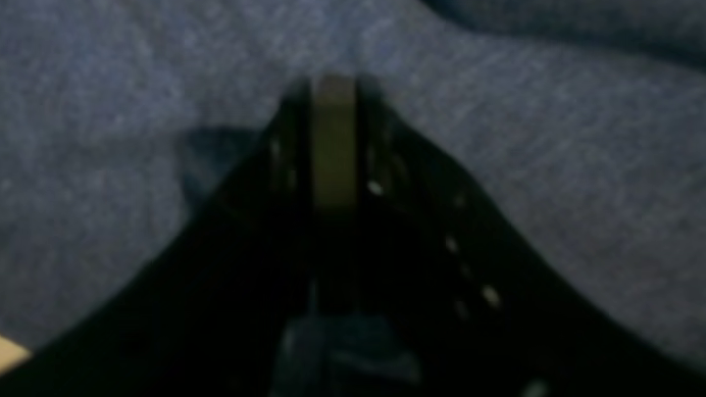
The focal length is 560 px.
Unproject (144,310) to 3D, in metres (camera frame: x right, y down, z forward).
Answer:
(-0.023, 0.012, 0.063)

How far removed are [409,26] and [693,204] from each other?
0.066m

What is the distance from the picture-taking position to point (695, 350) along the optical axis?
118 mm

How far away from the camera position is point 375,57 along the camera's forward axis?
10.5cm

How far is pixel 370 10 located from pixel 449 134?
28mm

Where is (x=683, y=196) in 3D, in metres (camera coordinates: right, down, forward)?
(0.065, 0.000, 0.107)

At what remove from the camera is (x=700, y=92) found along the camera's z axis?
0.102 m

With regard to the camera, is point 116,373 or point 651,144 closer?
point 116,373

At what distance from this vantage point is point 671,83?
102 mm

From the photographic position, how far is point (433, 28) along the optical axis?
10.4 cm

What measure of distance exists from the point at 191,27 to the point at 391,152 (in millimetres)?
48

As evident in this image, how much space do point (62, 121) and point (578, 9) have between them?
10.5 cm

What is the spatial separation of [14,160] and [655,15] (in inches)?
5.17

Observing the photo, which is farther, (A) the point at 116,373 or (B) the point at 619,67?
(B) the point at 619,67

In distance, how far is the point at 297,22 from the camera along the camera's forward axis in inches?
4.13

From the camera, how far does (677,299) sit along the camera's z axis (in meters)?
0.114

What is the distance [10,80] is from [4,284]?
46mm

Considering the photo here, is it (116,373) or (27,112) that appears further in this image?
(27,112)

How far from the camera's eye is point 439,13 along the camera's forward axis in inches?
4.14

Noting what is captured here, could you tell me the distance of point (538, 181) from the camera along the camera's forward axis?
10.9cm

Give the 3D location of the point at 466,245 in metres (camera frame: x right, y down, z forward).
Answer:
(0.015, 0.006, 0.072)
